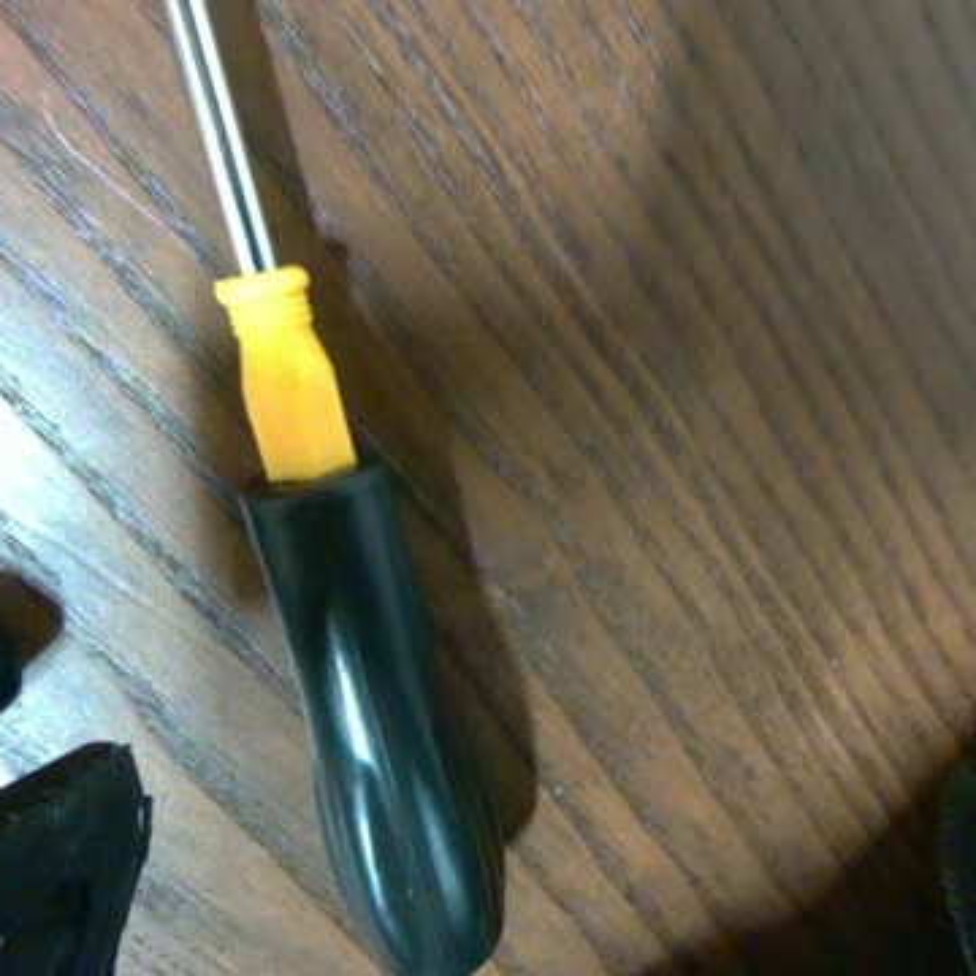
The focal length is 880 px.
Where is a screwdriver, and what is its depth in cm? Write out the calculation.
Location: (408, 803)
Endpoints: (242, 509), (387, 465)
Size in pixels = √((387 − 242)² + (509 − 465)²) = 152 px
Actual size ≈ 1.8 cm
Depth = focal length × actual size / size in pixels = 880 × 1.8 / 152 = 10.4 cm
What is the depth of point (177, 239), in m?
0.10
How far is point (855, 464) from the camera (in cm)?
13.7
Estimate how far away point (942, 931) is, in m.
0.17
